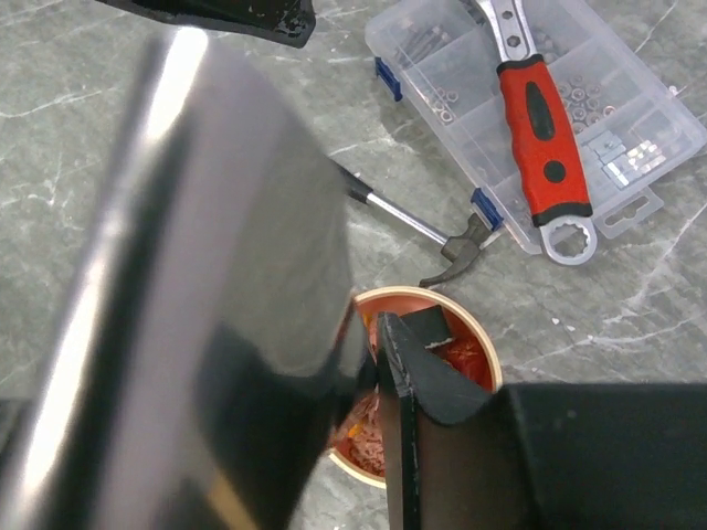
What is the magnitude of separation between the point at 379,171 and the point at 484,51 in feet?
0.354

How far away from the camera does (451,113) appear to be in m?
0.316

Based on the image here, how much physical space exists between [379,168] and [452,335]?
0.459 ft

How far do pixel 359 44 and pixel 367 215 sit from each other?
5.73 inches

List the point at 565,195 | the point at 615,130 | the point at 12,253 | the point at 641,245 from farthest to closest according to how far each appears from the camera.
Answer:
1. the point at 12,253
2. the point at 641,245
3. the point at 615,130
4. the point at 565,195

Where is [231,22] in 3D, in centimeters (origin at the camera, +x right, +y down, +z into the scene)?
(-4.3, -8.5, 16.7)

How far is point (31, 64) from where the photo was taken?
418 mm

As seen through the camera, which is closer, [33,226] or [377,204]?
[377,204]

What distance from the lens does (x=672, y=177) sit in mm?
333

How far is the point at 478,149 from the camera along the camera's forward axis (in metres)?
0.308

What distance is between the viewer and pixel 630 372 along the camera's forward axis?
1.010 ft

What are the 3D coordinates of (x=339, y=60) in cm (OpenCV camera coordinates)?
(-1.1, -16.5, 38.3)

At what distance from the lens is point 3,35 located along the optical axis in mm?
429

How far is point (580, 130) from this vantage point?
30.4 centimetres

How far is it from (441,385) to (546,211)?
22.1cm

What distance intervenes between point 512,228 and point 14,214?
1.263 ft

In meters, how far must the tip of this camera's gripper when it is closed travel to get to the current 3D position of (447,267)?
0.201

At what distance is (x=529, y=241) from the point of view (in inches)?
11.37

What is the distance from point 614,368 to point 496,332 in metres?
0.078

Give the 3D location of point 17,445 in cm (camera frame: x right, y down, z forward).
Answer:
(-2.6, 1.4, 3.6)

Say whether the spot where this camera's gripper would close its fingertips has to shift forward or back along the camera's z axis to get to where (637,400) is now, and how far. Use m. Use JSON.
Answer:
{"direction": "back", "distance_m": 0.116}

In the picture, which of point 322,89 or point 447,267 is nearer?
point 447,267

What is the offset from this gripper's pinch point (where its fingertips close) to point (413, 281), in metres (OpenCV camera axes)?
(0.048, -0.007, 0.188)

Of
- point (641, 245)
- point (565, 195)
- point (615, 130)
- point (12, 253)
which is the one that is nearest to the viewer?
point (565, 195)

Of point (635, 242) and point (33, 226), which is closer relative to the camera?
point (635, 242)

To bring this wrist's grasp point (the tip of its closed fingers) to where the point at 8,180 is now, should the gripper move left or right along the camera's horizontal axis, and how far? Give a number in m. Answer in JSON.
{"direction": "left", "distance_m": 0.282}

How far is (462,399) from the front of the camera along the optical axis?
78 mm
